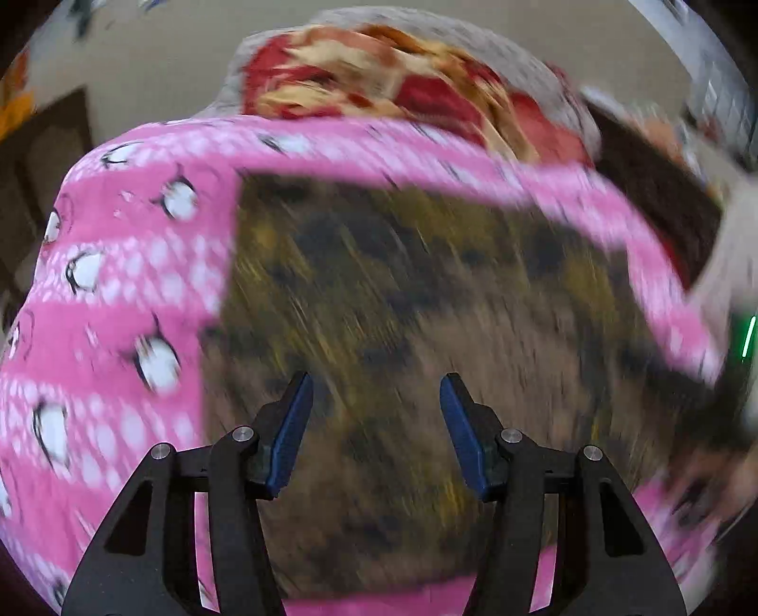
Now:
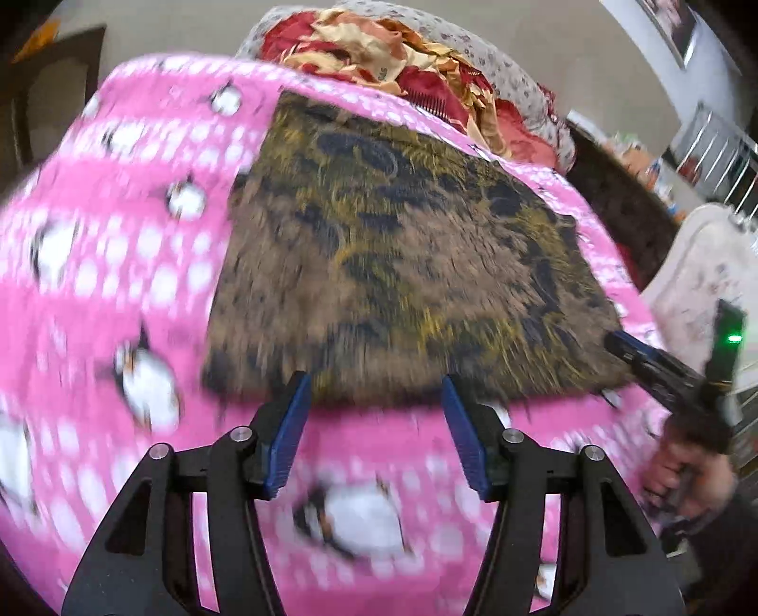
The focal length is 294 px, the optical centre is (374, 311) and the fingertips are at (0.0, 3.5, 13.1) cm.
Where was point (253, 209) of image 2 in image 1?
[223, 387]
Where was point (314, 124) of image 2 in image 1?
[288, 210]
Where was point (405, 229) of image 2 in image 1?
[419, 358]
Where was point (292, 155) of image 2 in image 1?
[265, 270]
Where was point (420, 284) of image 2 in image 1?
[437, 440]
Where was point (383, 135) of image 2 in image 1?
[380, 202]
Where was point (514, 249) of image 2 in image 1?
[559, 332]
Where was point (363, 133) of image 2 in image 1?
[352, 206]
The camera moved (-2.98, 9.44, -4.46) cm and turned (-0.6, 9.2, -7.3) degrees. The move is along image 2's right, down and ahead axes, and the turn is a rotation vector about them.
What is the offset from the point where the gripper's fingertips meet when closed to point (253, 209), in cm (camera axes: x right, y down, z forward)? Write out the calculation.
Match in image 1: (223, 387)
Lens distortion: too large to triangulate
Estimated depth ≈ 17.1 cm
Right of the camera ≈ -7.9 cm
Down from the camera ≈ -6.6 cm
Offset = (right, down, depth) - fingertips = (-7.9, -6.6, 17.1) - (0.0, 3.5, 13.1) = (-7.9, -10.1, 4.0) cm
Would the fingertips close on that exact spot? no
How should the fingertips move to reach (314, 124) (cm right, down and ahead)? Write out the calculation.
Match in image 1: (288, 210)
Lens distortion: too large to triangulate
Estimated depth ≈ 24.0 cm
Right of the camera ≈ -5.9 cm
Down from the camera ≈ -18.2 cm
Offset = (right, down, depth) - fingertips = (-5.9, -18.2, 24.0) - (0.0, 3.5, 13.1) = (-5.9, -21.7, 10.9) cm
Would the fingertips close on that exact spot? no
